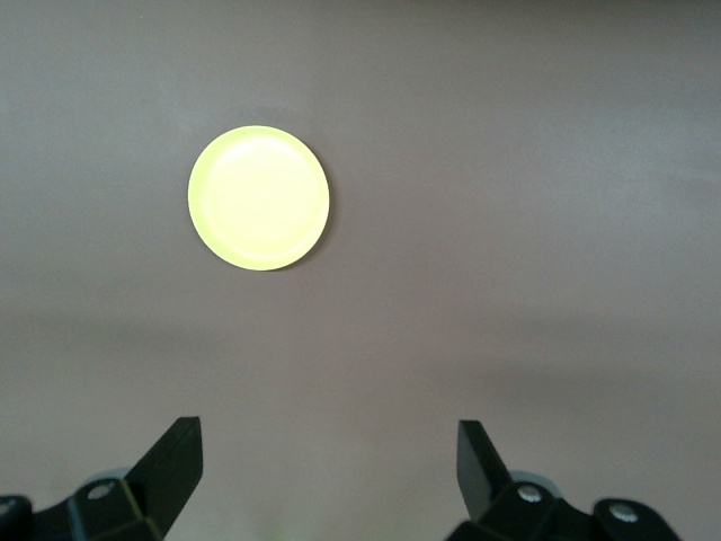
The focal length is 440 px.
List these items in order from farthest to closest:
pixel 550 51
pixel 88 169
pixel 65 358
1. pixel 65 358
2. pixel 88 169
3. pixel 550 51

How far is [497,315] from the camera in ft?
1.901

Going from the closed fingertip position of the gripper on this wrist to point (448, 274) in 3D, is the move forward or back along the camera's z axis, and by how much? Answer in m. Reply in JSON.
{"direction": "forward", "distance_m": 0.412}

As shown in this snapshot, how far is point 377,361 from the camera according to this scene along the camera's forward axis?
597 millimetres

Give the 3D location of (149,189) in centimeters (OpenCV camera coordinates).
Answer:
(-28.8, -11.1, 58.4)

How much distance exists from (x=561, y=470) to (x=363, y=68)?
0.606 metres

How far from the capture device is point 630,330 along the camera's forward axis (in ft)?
1.879

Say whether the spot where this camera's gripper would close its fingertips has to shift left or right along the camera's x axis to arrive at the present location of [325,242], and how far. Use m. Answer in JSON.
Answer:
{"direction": "left", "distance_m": 0.040}

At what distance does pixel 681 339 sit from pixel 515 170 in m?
0.316

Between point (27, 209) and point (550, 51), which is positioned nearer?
point (550, 51)

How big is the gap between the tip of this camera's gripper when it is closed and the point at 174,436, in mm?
57

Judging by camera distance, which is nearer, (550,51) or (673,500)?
(550,51)

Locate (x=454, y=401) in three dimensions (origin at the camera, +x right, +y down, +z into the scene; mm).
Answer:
(126, 178, 599)

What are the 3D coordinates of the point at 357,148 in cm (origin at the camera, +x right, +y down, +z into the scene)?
(-0.7, -16.1, 56.7)

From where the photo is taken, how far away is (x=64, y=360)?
0.625 meters

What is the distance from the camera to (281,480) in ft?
2.077

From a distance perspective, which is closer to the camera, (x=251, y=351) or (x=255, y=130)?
(x=255, y=130)

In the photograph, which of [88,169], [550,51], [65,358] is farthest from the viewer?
[65,358]

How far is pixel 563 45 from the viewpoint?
533mm

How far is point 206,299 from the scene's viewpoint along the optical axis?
601 mm

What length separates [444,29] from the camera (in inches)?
21.14

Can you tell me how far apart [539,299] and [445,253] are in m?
0.138

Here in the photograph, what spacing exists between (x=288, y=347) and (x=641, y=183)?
1.666ft

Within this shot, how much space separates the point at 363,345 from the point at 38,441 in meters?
0.512

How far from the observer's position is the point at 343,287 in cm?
58.7

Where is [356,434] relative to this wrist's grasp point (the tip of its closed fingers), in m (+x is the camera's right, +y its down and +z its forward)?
(0.001, 0.169, 0.451)

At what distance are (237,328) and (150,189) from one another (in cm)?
22.0
